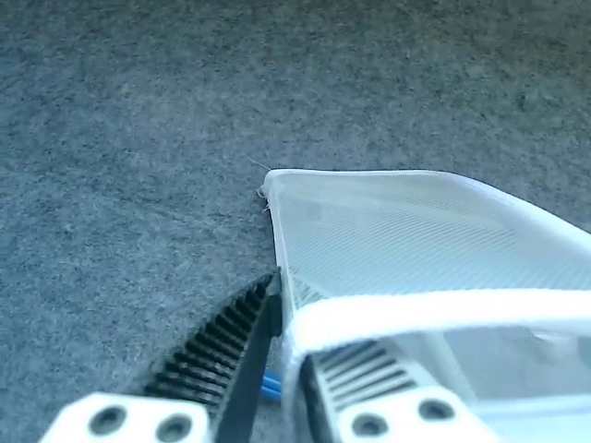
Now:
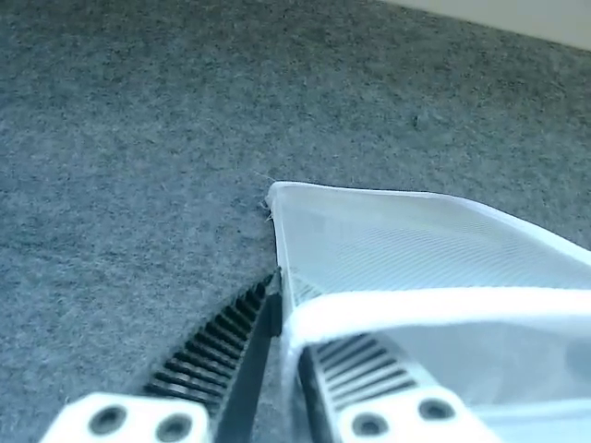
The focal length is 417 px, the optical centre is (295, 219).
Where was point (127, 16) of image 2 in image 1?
out of view
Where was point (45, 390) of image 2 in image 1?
[160, 333]
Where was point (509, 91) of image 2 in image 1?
out of view
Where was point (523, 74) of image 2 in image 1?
out of view
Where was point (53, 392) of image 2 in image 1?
[166, 335]
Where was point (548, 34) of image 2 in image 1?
out of view
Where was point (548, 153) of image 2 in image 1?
out of view
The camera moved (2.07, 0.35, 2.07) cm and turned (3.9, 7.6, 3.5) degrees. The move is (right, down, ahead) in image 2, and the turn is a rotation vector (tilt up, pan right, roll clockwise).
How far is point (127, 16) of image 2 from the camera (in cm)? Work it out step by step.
Match in image 1: out of view, so can't triangulate
Depth by eye ≈ 34.6 cm
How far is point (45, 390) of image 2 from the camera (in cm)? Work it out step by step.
Match in image 1: (160, 333)
Lens distortion: small
Without the rotation = (160, 333) rotated by (-3.9, -7.6, -3.5) degrees = (101, 382)
Shift in x = 101 - 45 = 56 px
Pixels from centre = 101 - 295 = -194 px
Depth = (focal length * move right - pixels from centre * move ahead) / shift = (417 * 2.07 - (-194) * 2.07) / 56 = (863.19 - (-401.58)) / 56 = 1264.77 / 56 = 22.6 cm
